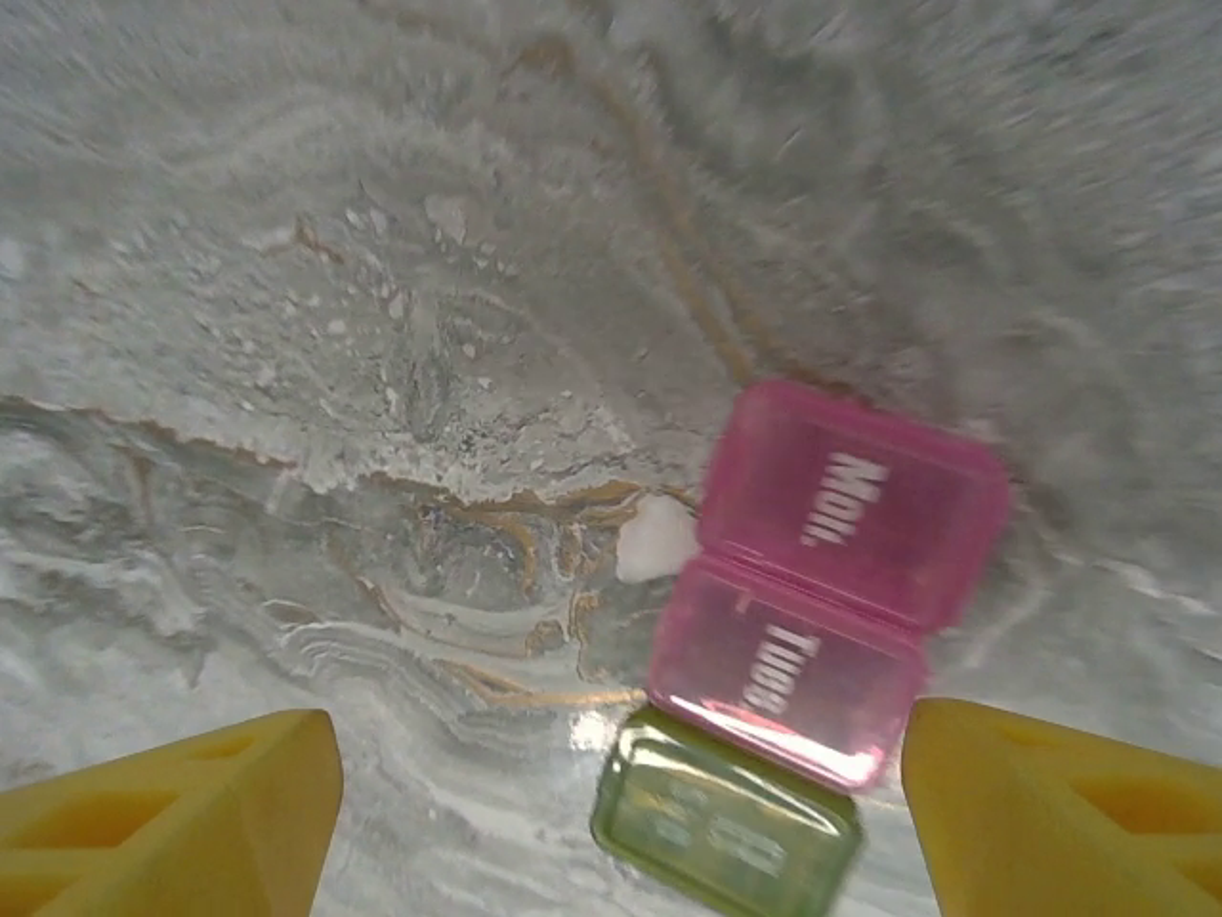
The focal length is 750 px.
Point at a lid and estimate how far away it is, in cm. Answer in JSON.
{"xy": [867, 507], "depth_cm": 10.7}
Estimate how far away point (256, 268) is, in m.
0.161
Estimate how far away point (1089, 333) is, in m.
0.113
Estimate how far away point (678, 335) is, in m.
0.134
